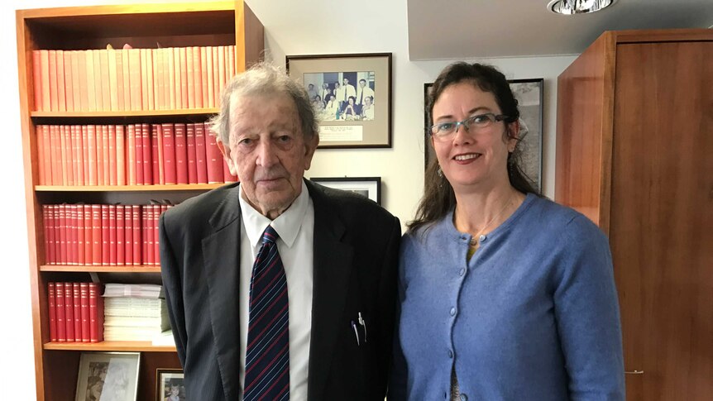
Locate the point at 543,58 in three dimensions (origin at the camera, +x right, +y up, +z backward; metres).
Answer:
(0.90, 0.69, -2.07)

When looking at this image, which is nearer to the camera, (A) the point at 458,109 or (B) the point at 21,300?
(A) the point at 458,109

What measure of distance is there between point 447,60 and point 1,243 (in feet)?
8.23

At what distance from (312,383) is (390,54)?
5.22ft

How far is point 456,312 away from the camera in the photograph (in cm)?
97

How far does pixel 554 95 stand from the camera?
2.07m

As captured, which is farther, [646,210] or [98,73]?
[98,73]

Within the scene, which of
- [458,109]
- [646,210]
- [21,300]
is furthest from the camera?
[21,300]

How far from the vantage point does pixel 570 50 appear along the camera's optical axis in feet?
6.58

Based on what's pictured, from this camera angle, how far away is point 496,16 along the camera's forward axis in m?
1.60

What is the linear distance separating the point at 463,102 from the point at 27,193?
1930 mm

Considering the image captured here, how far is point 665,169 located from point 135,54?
215 cm

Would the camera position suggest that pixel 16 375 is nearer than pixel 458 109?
No

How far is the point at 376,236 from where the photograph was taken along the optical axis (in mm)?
1225

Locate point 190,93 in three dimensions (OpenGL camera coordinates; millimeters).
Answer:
(-716, 464, -1852)

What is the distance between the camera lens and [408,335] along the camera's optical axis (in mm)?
1081

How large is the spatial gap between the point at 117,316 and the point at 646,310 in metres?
2.23

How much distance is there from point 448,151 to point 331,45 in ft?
4.34

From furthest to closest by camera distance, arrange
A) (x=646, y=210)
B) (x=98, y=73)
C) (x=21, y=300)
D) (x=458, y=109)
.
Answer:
(x=21, y=300) → (x=98, y=73) → (x=646, y=210) → (x=458, y=109)

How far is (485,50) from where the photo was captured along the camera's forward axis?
2016 millimetres

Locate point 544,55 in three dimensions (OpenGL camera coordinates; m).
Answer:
(0.91, 0.70, -2.06)

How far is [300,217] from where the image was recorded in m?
1.16

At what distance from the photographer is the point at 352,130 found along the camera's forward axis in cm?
212
